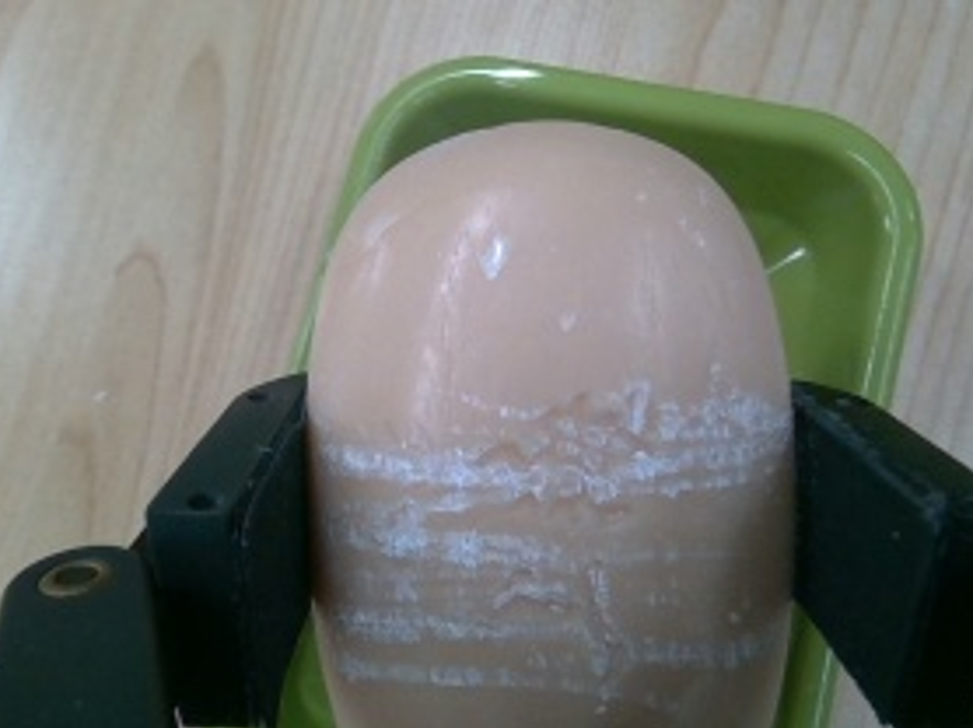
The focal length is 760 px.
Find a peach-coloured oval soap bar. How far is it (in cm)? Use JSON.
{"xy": [554, 456], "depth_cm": 7.0}
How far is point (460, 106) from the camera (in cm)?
12.7
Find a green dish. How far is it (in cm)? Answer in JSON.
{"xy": [817, 183], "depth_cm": 12.5}
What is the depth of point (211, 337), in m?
0.17
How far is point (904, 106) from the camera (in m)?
0.15
